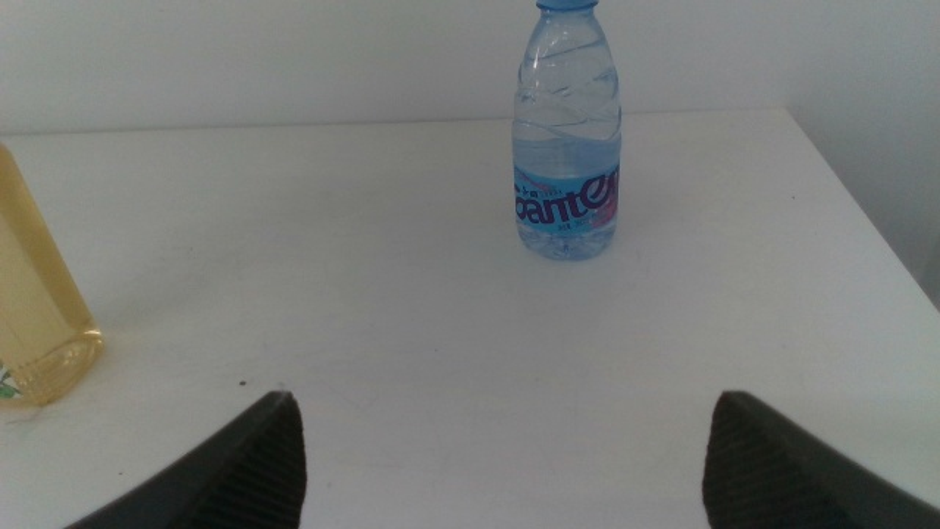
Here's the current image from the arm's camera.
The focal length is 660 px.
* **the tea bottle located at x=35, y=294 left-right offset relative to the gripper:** left: 0.225 meters
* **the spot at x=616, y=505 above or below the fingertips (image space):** below
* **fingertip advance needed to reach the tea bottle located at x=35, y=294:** 0.207 meters
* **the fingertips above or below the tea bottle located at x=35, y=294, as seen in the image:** below
